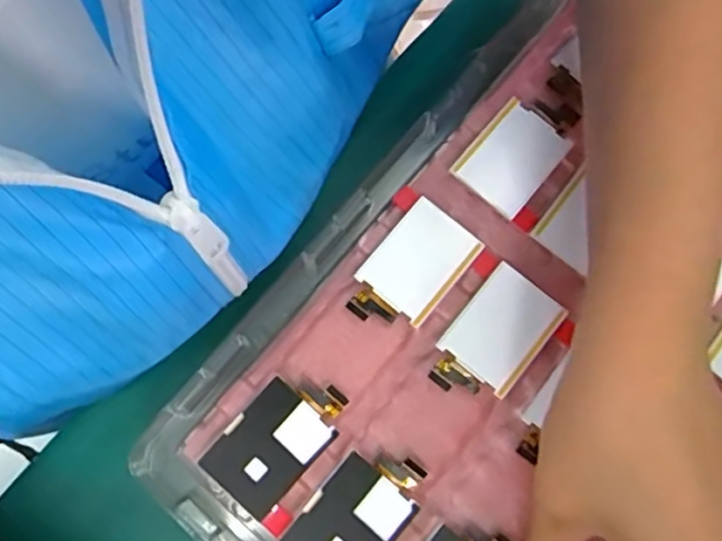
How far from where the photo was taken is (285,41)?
0.20 m

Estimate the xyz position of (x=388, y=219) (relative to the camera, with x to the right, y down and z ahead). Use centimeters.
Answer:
(1.2, -2.2, 28.4)

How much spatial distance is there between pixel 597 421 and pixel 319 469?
0.11m

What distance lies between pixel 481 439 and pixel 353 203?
0.12 metres

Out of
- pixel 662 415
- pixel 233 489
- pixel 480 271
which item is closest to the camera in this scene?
pixel 662 415

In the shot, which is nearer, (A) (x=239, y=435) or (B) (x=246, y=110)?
(B) (x=246, y=110)

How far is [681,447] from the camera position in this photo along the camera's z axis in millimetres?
193

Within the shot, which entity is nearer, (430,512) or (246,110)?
(246,110)

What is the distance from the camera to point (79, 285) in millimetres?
190

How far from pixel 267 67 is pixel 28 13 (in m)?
0.07

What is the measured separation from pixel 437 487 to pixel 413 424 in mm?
27

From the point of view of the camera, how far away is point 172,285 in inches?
8.17

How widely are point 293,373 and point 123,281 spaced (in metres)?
0.09

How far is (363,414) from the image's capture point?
0.27m

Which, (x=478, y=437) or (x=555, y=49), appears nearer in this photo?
(x=478, y=437)

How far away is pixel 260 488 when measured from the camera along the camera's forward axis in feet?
0.83

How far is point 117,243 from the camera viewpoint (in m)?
0.19

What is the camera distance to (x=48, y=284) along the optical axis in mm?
187

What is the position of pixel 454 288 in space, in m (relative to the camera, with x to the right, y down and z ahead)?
(0.040, 0.008, 0.278)

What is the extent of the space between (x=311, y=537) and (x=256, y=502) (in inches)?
0.99

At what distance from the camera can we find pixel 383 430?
0.866ft

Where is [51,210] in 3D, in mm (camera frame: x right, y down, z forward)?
(-83, -16, 172)

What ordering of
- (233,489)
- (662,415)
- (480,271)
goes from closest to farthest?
1. (662,415)
2. (233,489)
3. (480,271)
